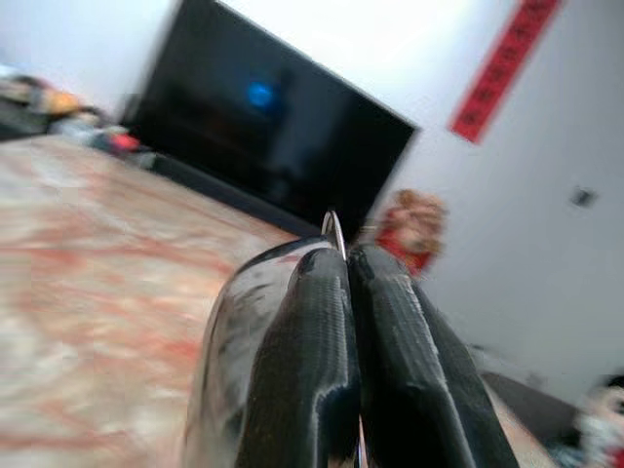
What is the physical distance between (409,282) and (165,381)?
1.036ft

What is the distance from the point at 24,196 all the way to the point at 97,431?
14.89 inches

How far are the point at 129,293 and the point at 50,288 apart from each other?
7.3 centimetres

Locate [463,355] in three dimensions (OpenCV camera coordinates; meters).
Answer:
(0.023, 0.019, 0.062)

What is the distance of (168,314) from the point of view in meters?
0.422

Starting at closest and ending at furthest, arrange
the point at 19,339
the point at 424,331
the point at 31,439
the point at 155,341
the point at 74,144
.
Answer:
the point at 424,331
the point at 31,439
the point at 19,339
the point at 155,341
the point at 74,144

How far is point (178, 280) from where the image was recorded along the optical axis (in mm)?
500

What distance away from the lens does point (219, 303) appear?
0.137 m

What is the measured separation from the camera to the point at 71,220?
50.6 centimetres

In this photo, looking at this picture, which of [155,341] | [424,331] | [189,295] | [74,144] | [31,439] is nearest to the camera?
[424,331]

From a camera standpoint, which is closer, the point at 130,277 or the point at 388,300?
the point at 388,300

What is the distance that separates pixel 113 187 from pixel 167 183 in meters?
0.166

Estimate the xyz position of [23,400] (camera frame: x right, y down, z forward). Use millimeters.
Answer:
(-188, 108, 255)

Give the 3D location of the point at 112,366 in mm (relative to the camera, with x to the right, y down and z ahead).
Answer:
(-163, 107, 318)

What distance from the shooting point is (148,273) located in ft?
1.574

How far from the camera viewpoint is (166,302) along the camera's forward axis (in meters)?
0.441

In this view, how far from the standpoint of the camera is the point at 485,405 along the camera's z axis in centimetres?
6.0

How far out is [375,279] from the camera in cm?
7.4

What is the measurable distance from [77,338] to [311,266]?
32.6cm

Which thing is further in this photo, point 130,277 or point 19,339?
point 130,277

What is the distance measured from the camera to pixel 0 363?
0.890 ft

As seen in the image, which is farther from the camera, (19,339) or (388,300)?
(19,339)

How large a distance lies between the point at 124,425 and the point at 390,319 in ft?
0.920
